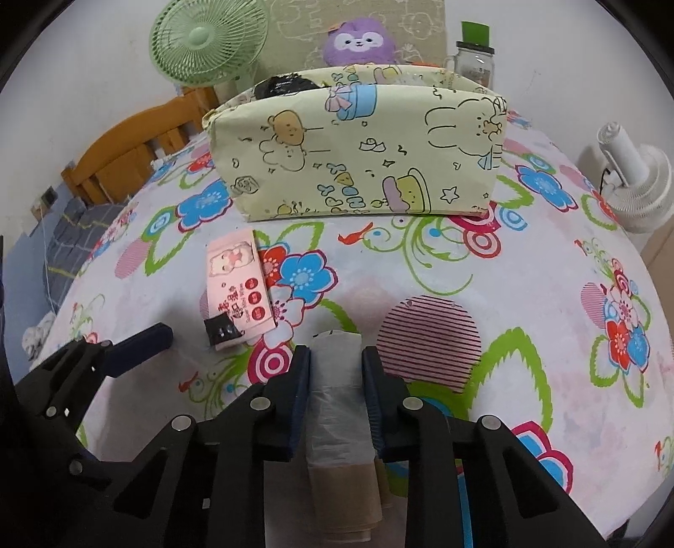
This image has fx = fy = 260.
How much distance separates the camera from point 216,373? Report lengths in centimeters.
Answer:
13.3 cm
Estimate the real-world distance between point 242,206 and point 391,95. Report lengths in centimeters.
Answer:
13.7 cm
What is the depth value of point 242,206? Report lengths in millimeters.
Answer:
190 mm
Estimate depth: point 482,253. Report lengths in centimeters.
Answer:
15.6 cm
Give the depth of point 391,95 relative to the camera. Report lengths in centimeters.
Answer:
10.8 cm
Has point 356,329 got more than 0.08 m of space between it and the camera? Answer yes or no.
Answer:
Yes
